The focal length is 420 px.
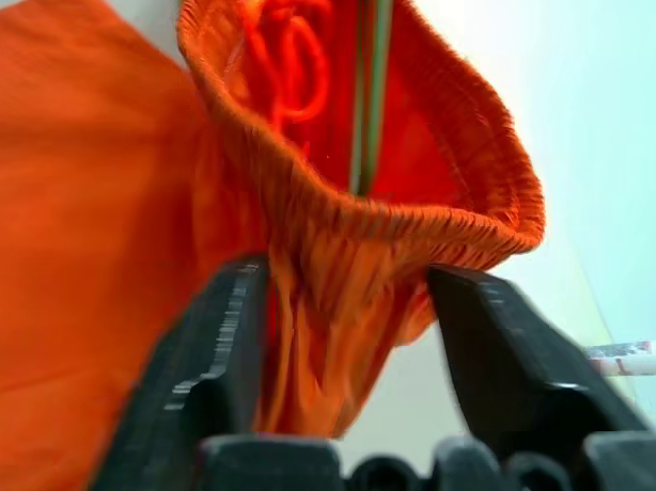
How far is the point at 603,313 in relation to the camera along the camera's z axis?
0.626 m

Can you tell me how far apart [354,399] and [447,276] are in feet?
0.162

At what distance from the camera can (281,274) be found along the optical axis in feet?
0.336

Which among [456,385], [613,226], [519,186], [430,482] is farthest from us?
[613,226]

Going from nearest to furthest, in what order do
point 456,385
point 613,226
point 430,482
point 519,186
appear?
point 430,482 < point 456,385 < point 519,186 < point 613,226

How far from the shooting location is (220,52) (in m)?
0.127

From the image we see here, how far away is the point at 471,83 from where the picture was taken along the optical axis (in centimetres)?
14.5

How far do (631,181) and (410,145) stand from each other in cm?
57.0

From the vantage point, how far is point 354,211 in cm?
8.4

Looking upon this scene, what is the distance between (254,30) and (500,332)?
122 millimetres

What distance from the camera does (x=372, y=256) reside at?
0.096 metres

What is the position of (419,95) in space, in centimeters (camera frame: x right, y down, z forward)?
(3.4, -5.6, 15.6)

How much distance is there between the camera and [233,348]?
64 millimetres

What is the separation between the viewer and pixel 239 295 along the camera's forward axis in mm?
74

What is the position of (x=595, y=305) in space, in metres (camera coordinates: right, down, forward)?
(0.400, 0.090, 0.631)

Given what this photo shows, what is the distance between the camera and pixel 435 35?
15.0cm

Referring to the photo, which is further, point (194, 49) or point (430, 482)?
point (194, 49)

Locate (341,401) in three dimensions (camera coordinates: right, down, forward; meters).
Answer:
(0.004, 0.043, 0.117)

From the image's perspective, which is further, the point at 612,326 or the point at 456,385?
the point at 612,326

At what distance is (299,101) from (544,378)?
11.9cm

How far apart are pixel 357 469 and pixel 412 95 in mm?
133

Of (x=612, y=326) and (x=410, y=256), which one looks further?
(x=612, y=326)
